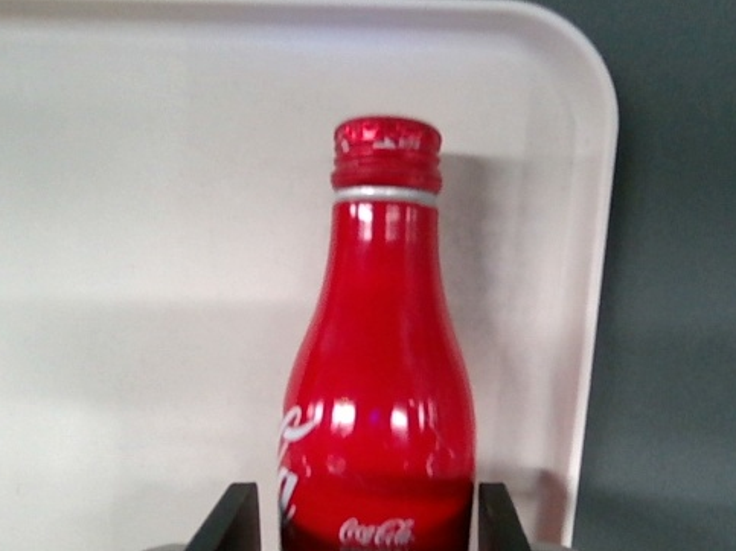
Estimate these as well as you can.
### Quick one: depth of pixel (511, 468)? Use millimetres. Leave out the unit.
183

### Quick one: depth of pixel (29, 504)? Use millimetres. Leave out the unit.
212

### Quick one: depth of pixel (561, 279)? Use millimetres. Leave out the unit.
182

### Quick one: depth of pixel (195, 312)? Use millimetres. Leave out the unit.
203

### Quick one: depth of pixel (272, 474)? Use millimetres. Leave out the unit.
197

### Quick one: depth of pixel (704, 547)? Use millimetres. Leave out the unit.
174

